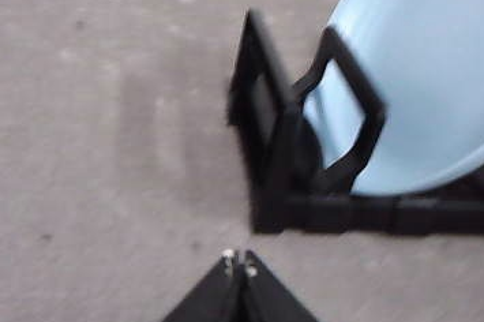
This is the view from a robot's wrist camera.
**Question:** Which direction, left or right, aligns the end effector with the plate @ (466,19)?
**Answer:** right

**Question:** Please estimate how far the plate @ (466,19) lies ahead of the gripper tips along its pointing axis.
**Answer:** ~24.3 cm

